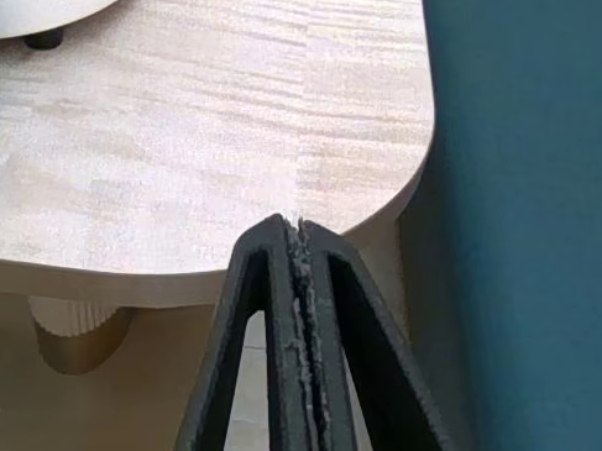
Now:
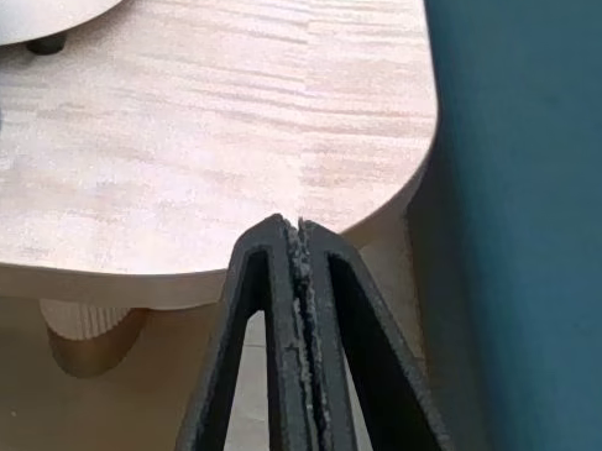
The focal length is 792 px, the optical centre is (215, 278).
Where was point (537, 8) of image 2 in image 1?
[533, 17]
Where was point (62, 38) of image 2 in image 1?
[60, 34]
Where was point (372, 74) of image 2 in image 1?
[370, 79]
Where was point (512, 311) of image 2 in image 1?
[501, 320]
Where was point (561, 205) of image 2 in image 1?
[553, 215]
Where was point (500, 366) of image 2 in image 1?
[488, 374]
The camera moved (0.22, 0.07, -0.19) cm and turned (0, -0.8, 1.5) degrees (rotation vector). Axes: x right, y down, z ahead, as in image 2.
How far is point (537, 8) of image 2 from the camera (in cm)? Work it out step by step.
Same point in image 1: (533, 17)
Lens distortion: small
Corrected for the turn = (533, 17) rotated by (0, 0.8, -1.5) degrees = (539, 7)
Parallax in x = 539 - 537 = 2 px, too small to triangulate
Depth: about 108.8 cm
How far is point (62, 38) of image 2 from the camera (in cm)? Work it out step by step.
Same point in image 1: (60, 34)
Lens distortion: small
Corrected for the turn = (60, 34) rotated by (0, 0.8, -1.5) degrees = (65, 39)
Parallax in x = 65 - 62 = 3 px, too small to triangulate
Depth: about 43.3 cm
